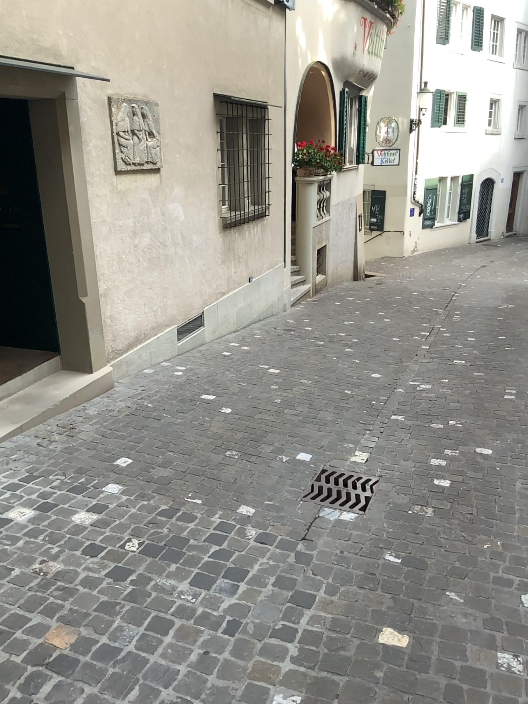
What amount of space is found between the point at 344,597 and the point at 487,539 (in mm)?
904

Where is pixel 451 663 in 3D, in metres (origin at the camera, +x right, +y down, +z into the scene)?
(0.67, 1.13, 2.08)

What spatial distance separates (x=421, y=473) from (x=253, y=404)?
5.26 ft

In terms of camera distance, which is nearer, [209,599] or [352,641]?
[352,641]

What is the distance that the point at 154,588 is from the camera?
7.97ft

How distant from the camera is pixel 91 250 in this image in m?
4.77

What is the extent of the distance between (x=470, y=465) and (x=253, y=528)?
1.62m

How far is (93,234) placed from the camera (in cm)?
488

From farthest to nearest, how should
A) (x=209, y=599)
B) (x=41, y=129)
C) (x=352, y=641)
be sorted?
(x=41, y=129) > (x=209, y=599) > (x=352, y=641)

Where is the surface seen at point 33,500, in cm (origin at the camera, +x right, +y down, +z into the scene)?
(-121, 82, 308)

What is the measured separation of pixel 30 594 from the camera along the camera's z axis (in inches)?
92.0

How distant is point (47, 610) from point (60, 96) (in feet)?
11.3

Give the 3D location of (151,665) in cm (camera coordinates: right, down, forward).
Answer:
(-39, 111, 203)

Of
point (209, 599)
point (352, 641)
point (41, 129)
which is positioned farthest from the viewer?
point (41, 129)

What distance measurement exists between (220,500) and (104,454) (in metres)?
0.93

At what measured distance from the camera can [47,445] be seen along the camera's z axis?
378cm

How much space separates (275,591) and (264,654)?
0.37 meters

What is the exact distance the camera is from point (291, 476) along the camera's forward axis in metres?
3.60

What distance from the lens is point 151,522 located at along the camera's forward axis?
294 centimetres

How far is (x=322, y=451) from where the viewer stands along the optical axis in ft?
13.1

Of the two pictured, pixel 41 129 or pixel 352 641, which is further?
pixel 41 129

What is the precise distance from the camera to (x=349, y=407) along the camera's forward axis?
4875mm
